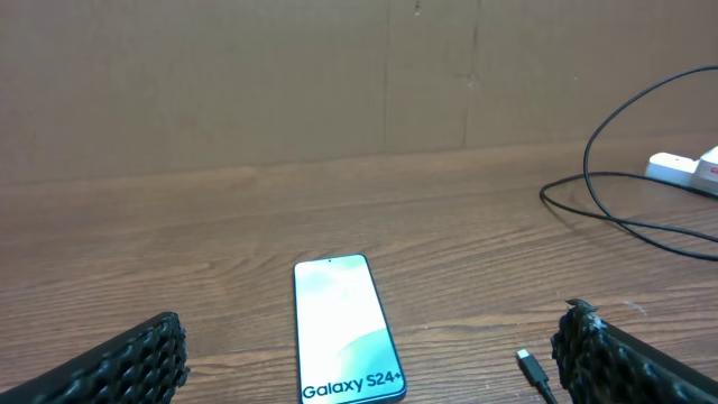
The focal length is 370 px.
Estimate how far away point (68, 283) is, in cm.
37.4
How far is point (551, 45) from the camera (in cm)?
60.7
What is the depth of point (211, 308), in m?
0.339
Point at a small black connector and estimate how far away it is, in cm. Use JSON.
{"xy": [532, 369], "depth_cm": 27.3}
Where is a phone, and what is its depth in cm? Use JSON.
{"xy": [350, 366], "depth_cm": 27.6}
